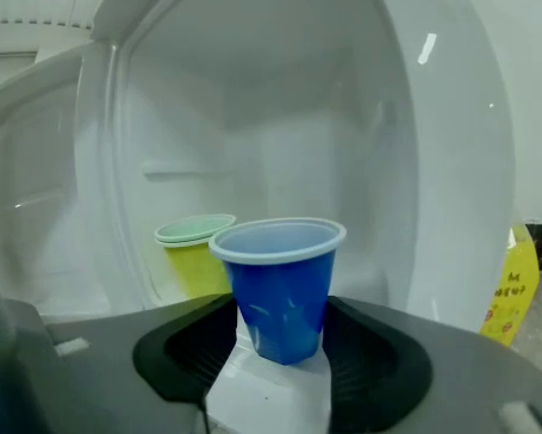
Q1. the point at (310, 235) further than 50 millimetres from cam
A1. yes

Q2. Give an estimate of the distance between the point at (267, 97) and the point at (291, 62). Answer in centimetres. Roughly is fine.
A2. 6 centimetres

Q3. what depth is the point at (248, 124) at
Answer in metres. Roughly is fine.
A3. 0.25 metres

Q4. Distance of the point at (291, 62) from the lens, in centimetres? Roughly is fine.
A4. 20 centimetres

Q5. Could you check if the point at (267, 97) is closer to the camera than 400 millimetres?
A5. yes

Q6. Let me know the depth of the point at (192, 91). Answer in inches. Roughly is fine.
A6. 8 inches

